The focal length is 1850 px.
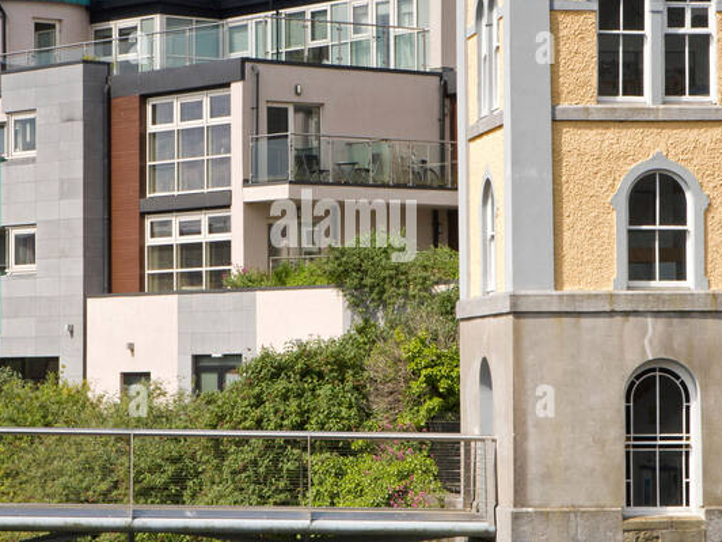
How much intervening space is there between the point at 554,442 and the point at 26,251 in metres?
28.1

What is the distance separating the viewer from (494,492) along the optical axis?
77.1 ft

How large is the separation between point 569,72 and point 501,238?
227 cm

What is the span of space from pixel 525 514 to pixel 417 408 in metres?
7.65

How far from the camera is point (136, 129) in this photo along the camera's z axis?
155 feet

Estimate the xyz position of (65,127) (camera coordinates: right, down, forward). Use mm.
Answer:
(-7599, -3702, 47656)

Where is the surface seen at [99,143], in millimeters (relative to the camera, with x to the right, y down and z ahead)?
(-6726, -3283, 47660)

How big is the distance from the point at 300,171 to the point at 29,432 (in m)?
21.4

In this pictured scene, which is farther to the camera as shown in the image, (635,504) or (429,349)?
(429,349)

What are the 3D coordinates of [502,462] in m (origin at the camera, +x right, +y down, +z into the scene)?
(1.78, 2.40, 23.23)

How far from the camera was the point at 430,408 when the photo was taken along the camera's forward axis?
2987cm

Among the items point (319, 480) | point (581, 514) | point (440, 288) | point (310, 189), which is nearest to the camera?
point (581, 514)

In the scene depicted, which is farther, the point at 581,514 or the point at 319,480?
the point at 319,480

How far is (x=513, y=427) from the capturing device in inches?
902

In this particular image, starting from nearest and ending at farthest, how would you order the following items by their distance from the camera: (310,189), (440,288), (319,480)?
(319,480)
(440,288)
(310,189)

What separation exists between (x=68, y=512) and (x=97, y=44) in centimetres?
2729

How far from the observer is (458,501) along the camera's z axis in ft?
87.3

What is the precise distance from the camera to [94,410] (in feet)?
121

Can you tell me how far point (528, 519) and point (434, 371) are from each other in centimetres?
719

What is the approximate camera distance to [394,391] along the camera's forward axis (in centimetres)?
3171

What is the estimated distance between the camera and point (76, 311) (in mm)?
46894

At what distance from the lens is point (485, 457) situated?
23650mm

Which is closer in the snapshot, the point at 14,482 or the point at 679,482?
the point at 679,482
